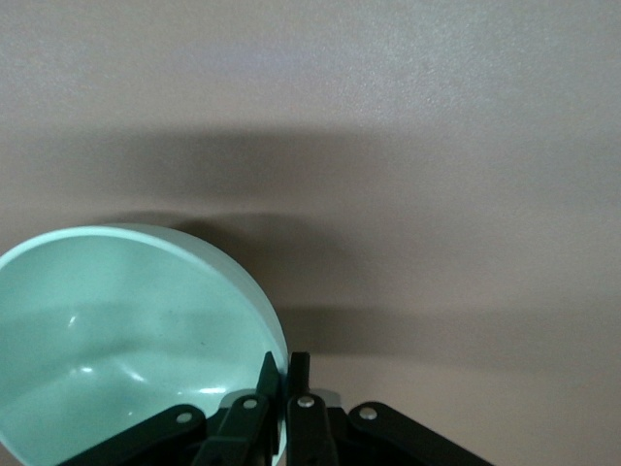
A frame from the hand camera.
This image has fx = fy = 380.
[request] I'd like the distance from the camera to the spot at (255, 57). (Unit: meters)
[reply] ~0.155 m
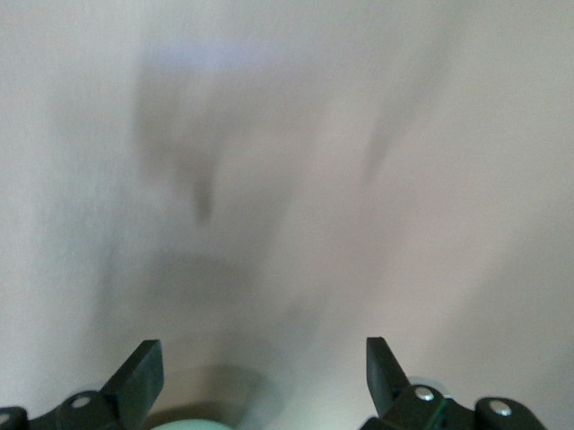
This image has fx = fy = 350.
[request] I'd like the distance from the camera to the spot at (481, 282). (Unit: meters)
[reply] ~0.295 m
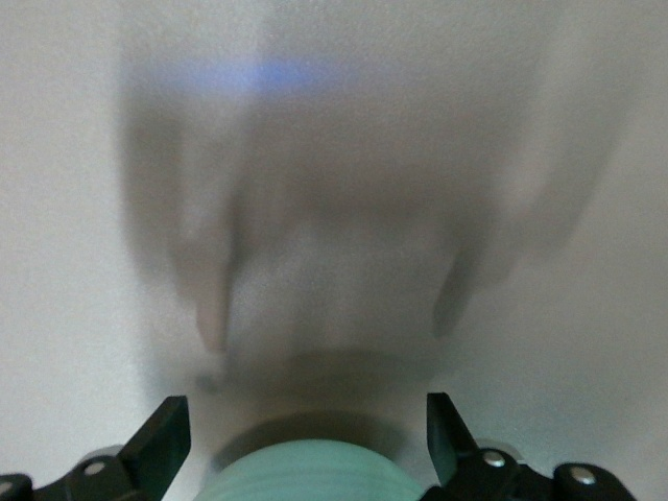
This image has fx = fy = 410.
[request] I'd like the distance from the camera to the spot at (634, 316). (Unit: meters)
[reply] ~0.168 m
